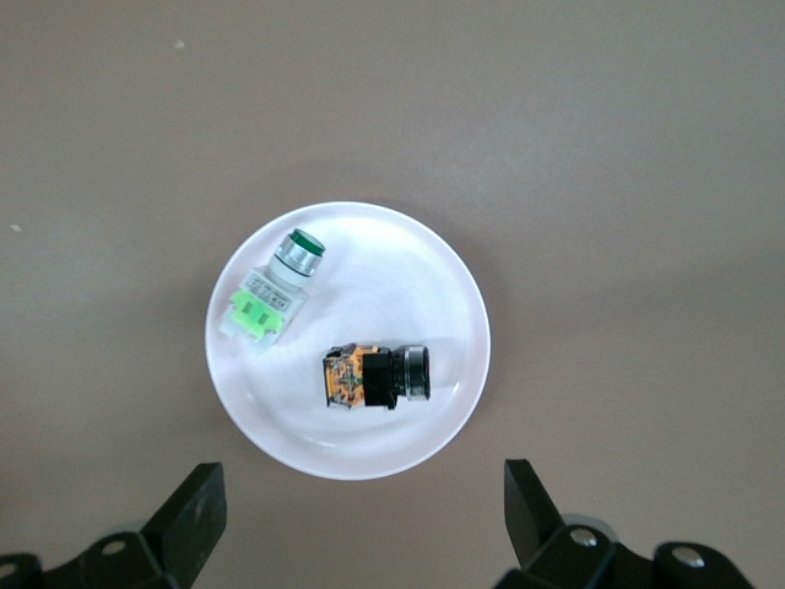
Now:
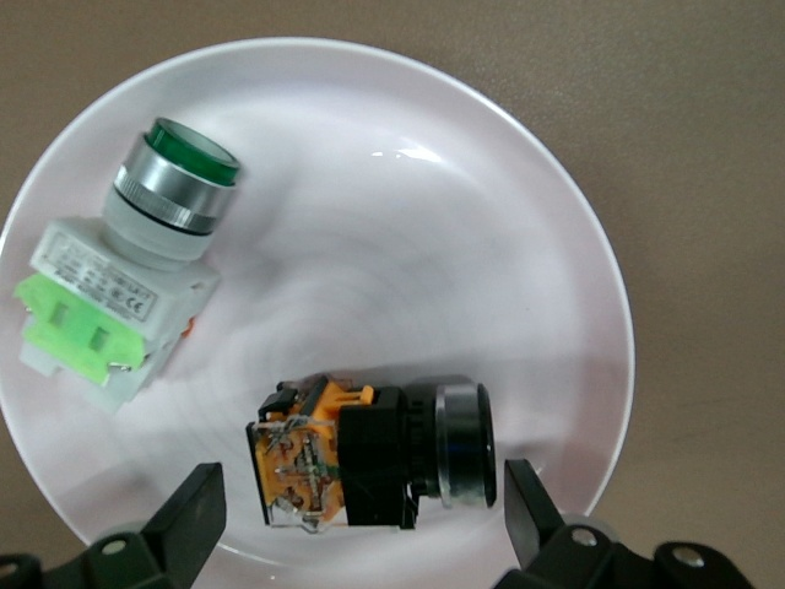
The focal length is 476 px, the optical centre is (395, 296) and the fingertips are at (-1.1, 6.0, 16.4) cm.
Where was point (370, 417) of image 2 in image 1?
[376, 357]
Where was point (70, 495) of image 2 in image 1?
[231, 398]
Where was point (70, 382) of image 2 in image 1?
[240, 340]
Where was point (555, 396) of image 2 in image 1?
[458, 355]
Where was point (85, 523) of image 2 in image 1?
[237, 413]
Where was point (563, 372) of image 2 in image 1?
[462, 343]
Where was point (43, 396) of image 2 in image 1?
[223, 348]
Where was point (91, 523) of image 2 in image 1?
[239, 414]
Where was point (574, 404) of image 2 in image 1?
[466, 359]
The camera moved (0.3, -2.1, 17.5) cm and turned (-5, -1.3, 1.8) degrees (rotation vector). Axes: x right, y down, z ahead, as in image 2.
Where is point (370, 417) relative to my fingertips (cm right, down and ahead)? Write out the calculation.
Match in image 1: (376, 357)
Lens distortion: small
Without the rotation = (376, 357) rotated by (5, 1.3, -1.8) degrees = (388, 316)
Parallax in y = 316 - 417 = -101 px
Pixels from centre = 316 - 296 = 20 px
Depth = (focal length * move down - pixels from centre * move ahead) / parallax = (476 * (-2.1) - 20 * 17.5) / (-101) = (-999.6 - 350) / (-101) = -1349.6 / (-101) = 13.4 cm
Right of the camera = (x - centre x) * depth / focal length = (370 - 395) * 13.4 / 476 = -0.7 cm
Down from the camera = (y - centre y) * depth / focal length = (417 - 296) * 13.4 / 476 = 3.4 cm
Offset = (right, down, depth) - fingertips = (-0.7, 3.4, 13.4) - (-1.1, 6.0, 16.4) = (0.4, -2.6, -3.0) cm
Between the fingers? no
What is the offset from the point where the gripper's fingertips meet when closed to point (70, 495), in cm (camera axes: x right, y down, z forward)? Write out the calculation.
Match in image 1: (231, 398)
Lens distortion: small
Without the rotation = (231, 398) rotated by (5, 1.3, -1.8) degrees = (248, 359)
Parallax in x = 248 - 70 = 178 px
Pixels from centre = 248 - 395 = -147 px
Depth = (focal length * move right - pixels from centre * move ahead) / parallax = (476 * 0.3 - (-147) * 17.5) / 178 = (142.8 - (-2572.5)) / 178 = 2715.3 / 178 = 15.3 cm
Right of the camera = (x - centre x) * depth / focal length = (70 - 395) * 15.3 / 476 = -10.4 cm
Down from the camera = (y - centre y) * depth / focal length = (495 - 296) * 15.3 / 476 = 6.4 cm
Offset = (right, down, depth) - fingertips = (-10.4, 6.4, 15.3) - (-1.1, 6.0, 16.4) = (-9.3, 0.4, -1.1) cm
Between the fingers? no
